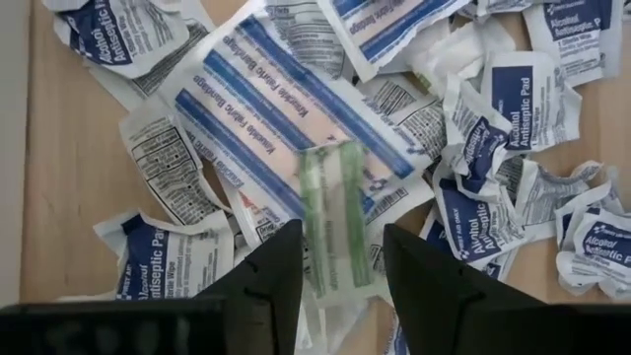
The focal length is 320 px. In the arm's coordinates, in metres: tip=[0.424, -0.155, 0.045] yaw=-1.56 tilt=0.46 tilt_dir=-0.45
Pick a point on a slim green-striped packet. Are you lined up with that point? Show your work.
Slim green-striped packet: at (332, 216)
Going straight down, the gripper lands at: (340, 233)
Error right in the picture ≈ -0.003 m
Error up in the picture ≈ 0.006 m
Picture right, in the arm's axes = (cos(yaw), sin(yaw)) = (cos(-1.56), sin(-1.56)) = (0.011, -1.000)
Picture up, in the arm's axes = (-sin(yaw), cos(yaw)) = (1.000, 0.011)
Move = error right · picture right + error up · picture up = -0.003 · (0.011, -1.000) + 0.006 · (1.000, 0.011) = (0.006, 0.003) m
Goal = tip + move = (0.424, -0.155) + (0.006, 0.003) = (0.430, -0.152) m
Distance to move = √(0.006² + 0.003²) = 0.007 m
Lined up (within 0.02 m)? 0.007 < 0.02, so yes
